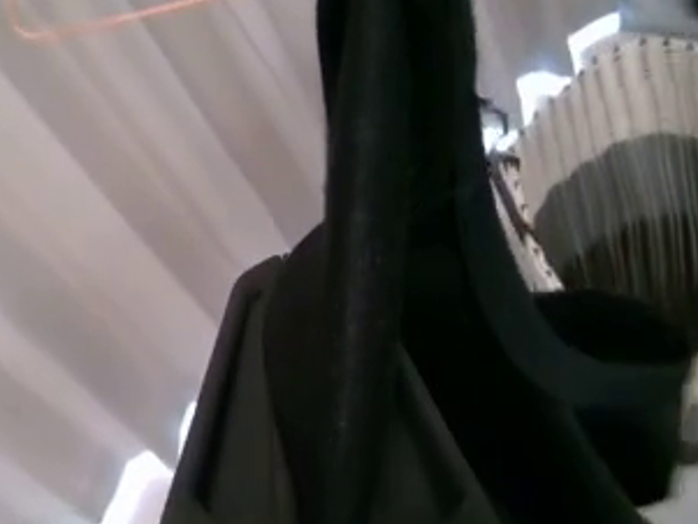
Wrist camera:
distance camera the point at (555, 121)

Around 112.5 cm.

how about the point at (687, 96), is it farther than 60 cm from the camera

Yep.

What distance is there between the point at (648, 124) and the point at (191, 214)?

Around 73.6 cm.

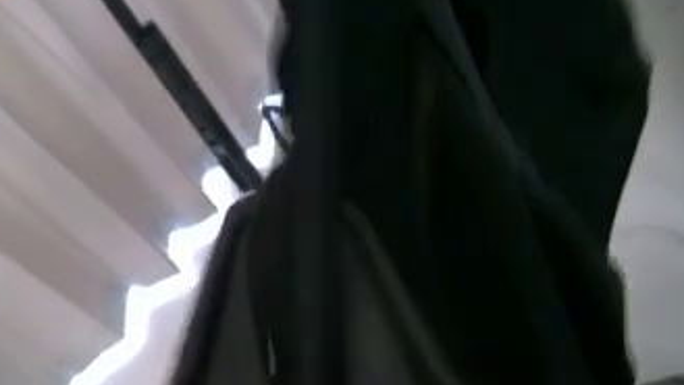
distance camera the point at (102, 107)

Around 131.2 cm.

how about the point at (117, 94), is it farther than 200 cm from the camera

Nope.

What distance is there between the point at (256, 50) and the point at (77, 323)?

Around 76.7 cm.

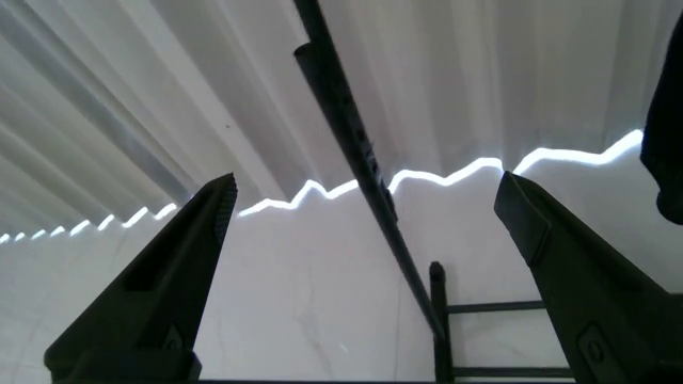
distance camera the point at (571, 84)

Around 83.6 cm.

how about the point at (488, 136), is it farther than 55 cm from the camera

Yep.

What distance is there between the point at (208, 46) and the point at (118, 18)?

Around 22.8 cm.

